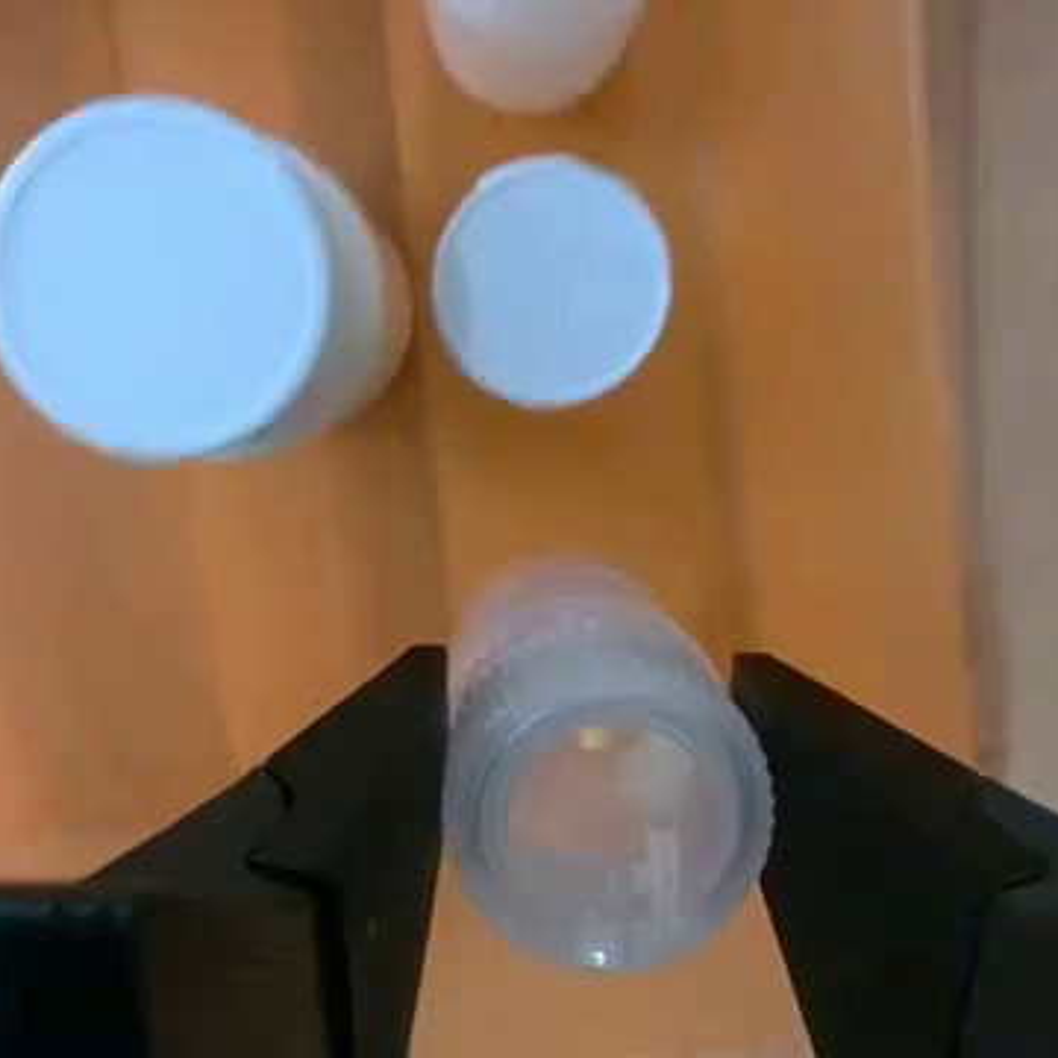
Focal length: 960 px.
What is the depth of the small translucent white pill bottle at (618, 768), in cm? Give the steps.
Actual size ≈ 3.0 cm
Opposite edges: (448, 759), (770, 777)
Size in pixels = √((770 - 448)² + (777 - 759)²) = 323 px
Distance = focal length · actual size / size in pixels = 960 · 3.0 / 323 = 8.9 cm
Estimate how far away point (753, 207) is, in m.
0.183
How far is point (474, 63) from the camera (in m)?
0.129
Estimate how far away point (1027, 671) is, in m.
0.200
